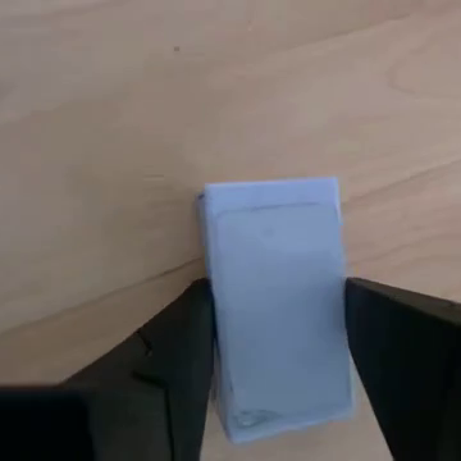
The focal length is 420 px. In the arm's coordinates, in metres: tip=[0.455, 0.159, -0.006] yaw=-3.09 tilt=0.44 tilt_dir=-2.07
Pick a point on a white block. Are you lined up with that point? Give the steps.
White block: pixel (278, 300)
Spot straight below the gripper: (284, 301)
Error right in the picture ≈ -0.005 m
Error up in the picture ≈ 0.001 m
Picture right, in the arm's axes = (cos(yaw), sin(yaw)) = (cos(-3.09), sin(-3.09)) = (-0.999, -0.052)
Picture up, in the arm's axes = (-sin(yaw), cos(yaw)) = (0.052, -0.999)
Move = error right × picture right + error up × picture up = -0.005 × (-0.999, -0.052) + 0.001 × (0.052, -0.999) = (0.005, -0.001) m
Target = tip + move = (0.455, 0.159) + (0.005, -0.001) = (0.460, 0.158) m
Distance to move = √(0.005² + (-0.001)²) = 0.005 m
Lined up (within 0.02 m)? 0.005 < 0.02, so yes
